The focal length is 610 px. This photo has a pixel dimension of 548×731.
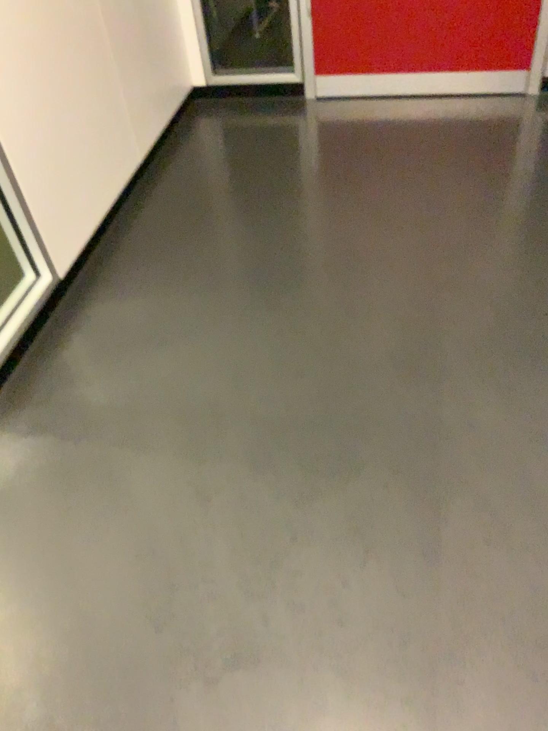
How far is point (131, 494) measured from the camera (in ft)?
4.72

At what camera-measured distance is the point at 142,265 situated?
208cm

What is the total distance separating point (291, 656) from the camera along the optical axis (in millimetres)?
1147

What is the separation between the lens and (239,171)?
97.7 inches

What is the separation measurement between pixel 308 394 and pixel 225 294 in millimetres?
499

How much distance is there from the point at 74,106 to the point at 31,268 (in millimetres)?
563

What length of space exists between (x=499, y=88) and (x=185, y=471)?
7.34 feet

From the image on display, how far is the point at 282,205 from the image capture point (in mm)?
2268

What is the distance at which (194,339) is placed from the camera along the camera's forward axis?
1787 mm

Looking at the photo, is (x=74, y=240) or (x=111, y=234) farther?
(x=111, y=234)

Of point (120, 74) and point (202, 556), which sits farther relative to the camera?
point (120, 74)

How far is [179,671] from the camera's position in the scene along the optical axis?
115 centimetres

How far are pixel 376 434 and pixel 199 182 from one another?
1406 millimetres

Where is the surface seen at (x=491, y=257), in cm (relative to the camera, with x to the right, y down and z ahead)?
(68, -32, 192)

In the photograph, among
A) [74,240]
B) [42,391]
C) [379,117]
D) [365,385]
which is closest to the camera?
[365,385]

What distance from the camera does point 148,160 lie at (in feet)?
8.49

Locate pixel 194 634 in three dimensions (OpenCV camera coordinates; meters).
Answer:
(-0.15, 0.54, 1.20)

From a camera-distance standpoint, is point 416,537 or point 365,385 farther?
point 365,385

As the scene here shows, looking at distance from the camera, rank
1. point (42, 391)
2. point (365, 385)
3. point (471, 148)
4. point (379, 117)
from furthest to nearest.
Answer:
point (379, 117) > point (471, 148) > point (42, 391) > point (365, 385)

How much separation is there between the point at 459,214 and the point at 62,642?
1.74 metres

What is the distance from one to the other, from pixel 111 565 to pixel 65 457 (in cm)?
34

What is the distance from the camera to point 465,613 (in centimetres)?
117

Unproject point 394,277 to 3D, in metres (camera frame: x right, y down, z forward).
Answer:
(0.38, -0.25, 1.91)
